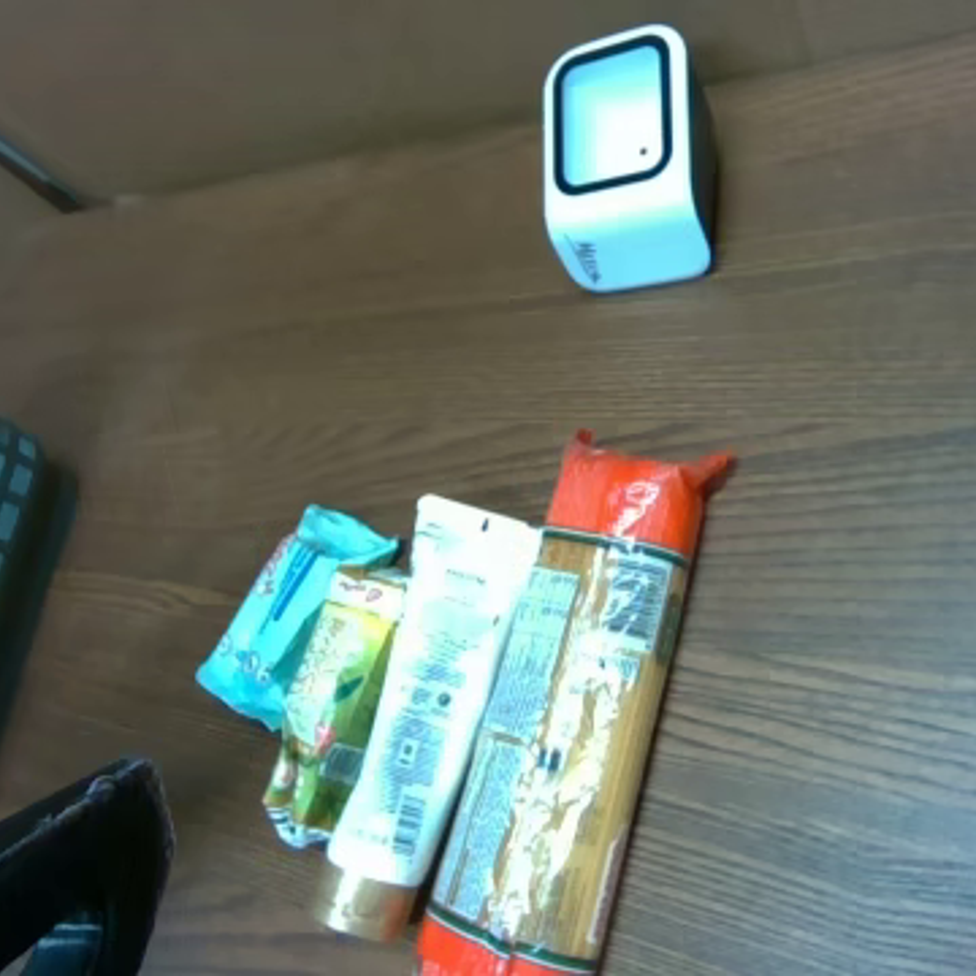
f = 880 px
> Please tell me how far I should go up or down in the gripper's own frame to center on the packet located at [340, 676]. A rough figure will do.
Down 20cm.
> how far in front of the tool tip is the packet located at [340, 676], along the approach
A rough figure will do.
About 29cm.
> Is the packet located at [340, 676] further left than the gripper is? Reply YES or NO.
YES.
